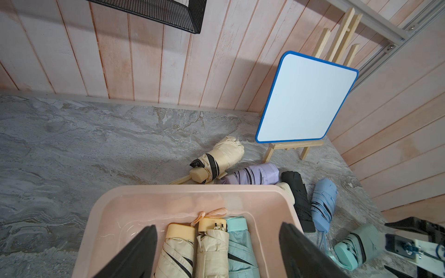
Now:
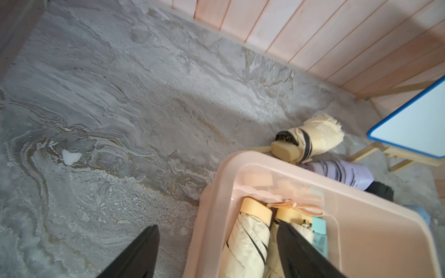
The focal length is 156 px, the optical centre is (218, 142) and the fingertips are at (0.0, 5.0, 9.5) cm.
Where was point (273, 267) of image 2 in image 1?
[200, 277]
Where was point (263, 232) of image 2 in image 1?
[185, 248]
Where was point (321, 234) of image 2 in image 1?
[242, 230]
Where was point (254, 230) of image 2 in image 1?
[176, 249]
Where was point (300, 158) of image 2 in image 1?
[210, 176]
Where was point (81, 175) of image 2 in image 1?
out of view
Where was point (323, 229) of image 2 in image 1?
[244, 225]
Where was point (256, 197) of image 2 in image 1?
[177, 220]
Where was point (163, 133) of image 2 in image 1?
[83, 197]
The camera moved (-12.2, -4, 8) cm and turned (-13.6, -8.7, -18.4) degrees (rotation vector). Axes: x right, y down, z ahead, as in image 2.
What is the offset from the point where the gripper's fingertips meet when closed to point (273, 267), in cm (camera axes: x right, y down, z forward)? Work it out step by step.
In image 1: (200, 277)
Lens distortion: small
Corrected for the turn = (200, 277) rotated by (13.6, 8.7, 18.4) degrees = (195, 214)
Shift in x = 195 - 273 = -78 px
Pixels from centre = 195 - 218 = -23 px
Depth = (focal length * move right - pixels from centre * move ahead) / shift = (156 * (-12.2) - (-23) * 8) / (-78) = (-1903.2 - (-184)) / (-78) = -1719.2 / (-78) = 22.0 cm
Right of the camera ≈ 7.8 cm
Down from the camera ≈ 16.5 cm
Offset = (right, down, depth) - fingertips = (7.8, 16.5, 22.0) - (0.0, 5.0, 9.5) = (7.8, 11.5, 12.5) cm
Between the fingers? no
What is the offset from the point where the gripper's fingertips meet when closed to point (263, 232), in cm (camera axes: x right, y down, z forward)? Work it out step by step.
In image 1: (185, 248)
Lens distortion: small
Corrected for the turn = (185, 248) rotated by (13.6, 8.7, 18.4) degrees = (189, 189)
Shift in x = 189 - 263 = -74 px
Pixels from centre = 189 - 218 = -29 px
Depth = (focal length * move right - pixels from centre * move ahead) / shift = (156 * (-12.2) - (-29) * 8) / (-74) = (-1903.2 - (-232)) / (-74) = -1671.2 / (-74) = 22.6 cm
Right of the camera ≈ 6.6 cm
Down from the camera ≈ 12.2 cm
Offset = (right, down, depth) - fingertips = (6.6, 12.2, 22.6) - (0.0, 5.0, 9.5) = (6.6, 7.2, 13.1) cm
Between the fingers? no
